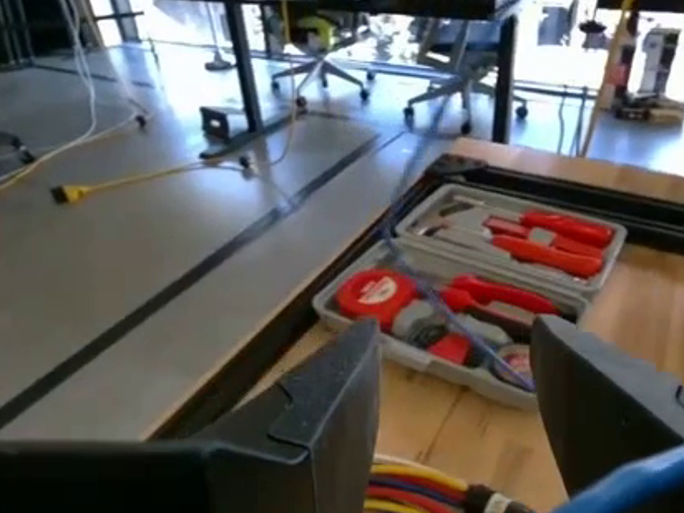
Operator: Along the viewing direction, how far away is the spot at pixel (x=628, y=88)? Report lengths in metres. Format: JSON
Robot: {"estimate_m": 2.823}
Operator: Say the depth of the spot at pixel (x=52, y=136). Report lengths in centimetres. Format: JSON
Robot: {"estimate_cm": 313.3}
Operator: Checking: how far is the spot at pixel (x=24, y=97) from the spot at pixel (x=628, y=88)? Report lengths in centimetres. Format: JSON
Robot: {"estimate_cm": 383.3}
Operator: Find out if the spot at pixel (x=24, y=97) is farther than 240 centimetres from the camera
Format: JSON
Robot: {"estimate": true}
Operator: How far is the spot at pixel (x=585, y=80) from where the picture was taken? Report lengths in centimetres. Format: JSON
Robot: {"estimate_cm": 298.5}
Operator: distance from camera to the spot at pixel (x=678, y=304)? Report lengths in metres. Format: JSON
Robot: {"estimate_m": 0.434}
